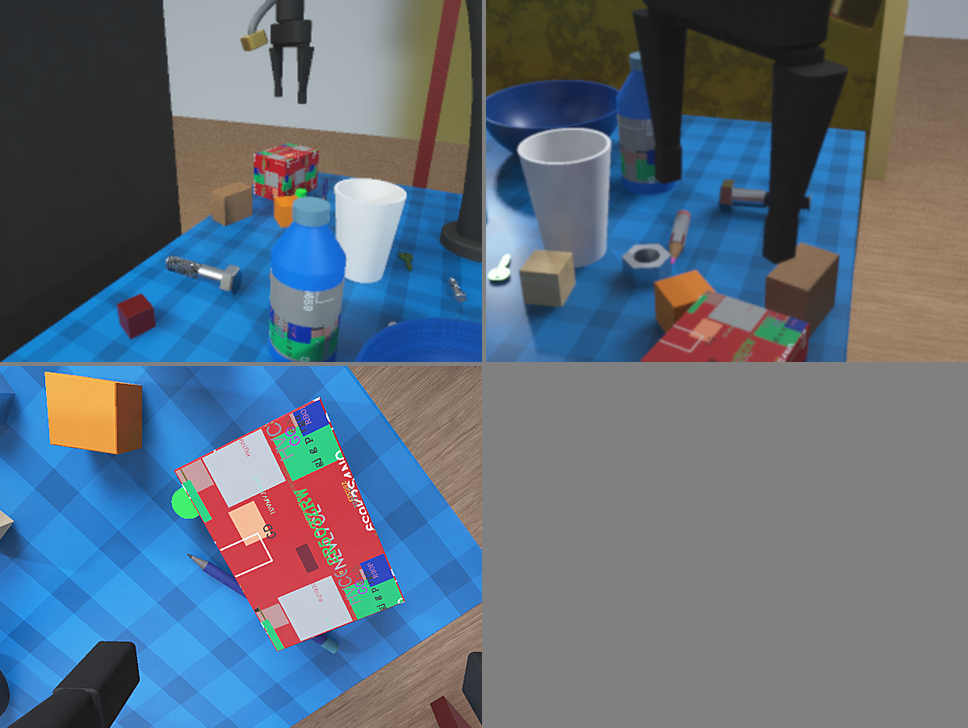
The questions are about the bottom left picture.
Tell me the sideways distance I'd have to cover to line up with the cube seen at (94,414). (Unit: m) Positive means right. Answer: -0.116
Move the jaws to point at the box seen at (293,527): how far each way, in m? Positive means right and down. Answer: -0.005, -0.013
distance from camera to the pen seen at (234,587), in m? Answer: 0.291
